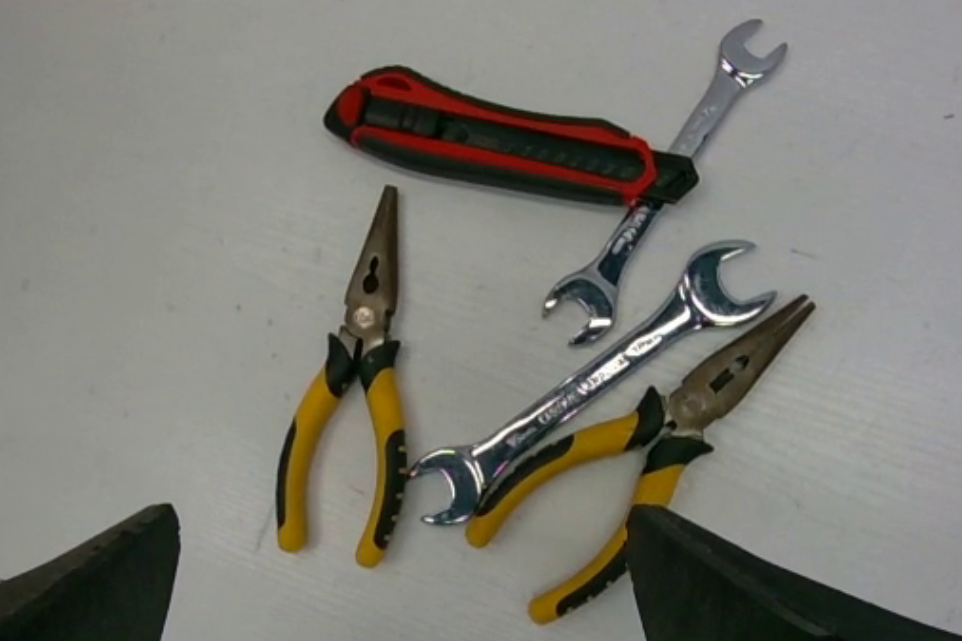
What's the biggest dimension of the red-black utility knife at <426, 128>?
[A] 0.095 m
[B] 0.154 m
B
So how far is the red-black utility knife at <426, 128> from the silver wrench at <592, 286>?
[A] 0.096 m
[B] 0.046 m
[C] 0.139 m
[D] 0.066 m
A
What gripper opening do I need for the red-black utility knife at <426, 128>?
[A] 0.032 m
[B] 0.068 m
A
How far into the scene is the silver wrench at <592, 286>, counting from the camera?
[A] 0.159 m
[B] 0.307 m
B
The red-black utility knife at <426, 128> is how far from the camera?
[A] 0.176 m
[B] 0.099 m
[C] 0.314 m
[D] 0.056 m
C
